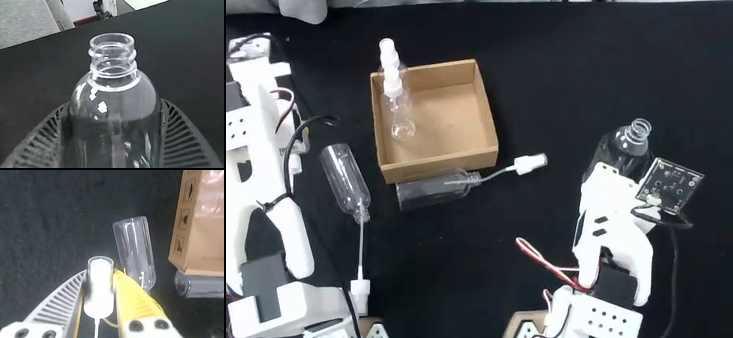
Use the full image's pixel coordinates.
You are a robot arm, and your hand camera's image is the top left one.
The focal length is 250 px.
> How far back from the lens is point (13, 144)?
298 millimeters
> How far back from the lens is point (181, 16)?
421 millimeters
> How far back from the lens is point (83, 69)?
368 millimeters
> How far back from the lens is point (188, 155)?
93 millimeters
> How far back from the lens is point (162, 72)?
336 millimeters
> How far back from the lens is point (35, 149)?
101 millimeters
